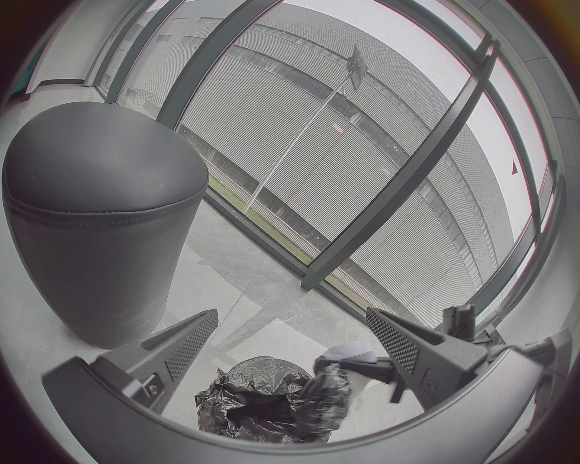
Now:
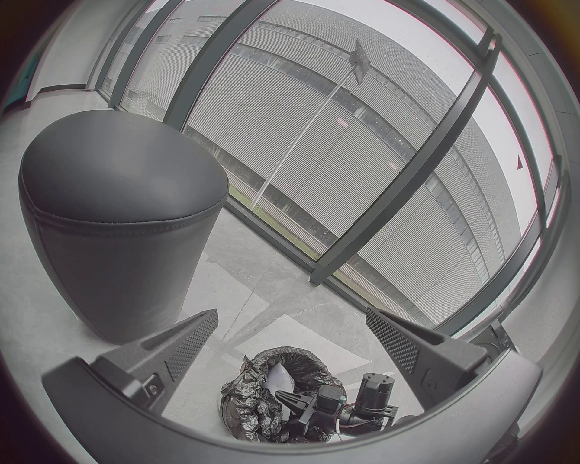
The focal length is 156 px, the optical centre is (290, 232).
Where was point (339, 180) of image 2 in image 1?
[332, 184]
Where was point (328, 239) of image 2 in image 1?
[321, 243]
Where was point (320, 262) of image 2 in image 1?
[312, 266]
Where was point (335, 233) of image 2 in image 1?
[328, 237]
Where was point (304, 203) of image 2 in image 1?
[296, 207]
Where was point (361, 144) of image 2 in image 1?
[355, 148]
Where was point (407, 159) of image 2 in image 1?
[400, 165]
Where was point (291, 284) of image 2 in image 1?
[281, 289]
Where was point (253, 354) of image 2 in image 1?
[239, 362]
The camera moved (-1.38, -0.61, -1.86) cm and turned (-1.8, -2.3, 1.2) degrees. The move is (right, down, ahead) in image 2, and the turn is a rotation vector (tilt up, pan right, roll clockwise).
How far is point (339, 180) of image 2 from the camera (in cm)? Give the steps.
In image 1: (332, 184)
Lens distortion: small
With the camera's turn undone = (332, 184) rotated by (1.8, 2.3, -1.2) degrees = (338, 177)
Shift in y = 177 - 180 = -3 px, too small to triangulate
Depth: about 84.5 cm
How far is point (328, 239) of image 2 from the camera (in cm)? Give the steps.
In image 1: (321, 243)
Lens distortion: small
With the camera's turn undone = (321, 243) rotated by (1.8, 2.3, -1.2) degrees = (328, 237)
Shift in y = 237 - 239 = -2 px, too small to triangulate
Depth: about 100.1 cm
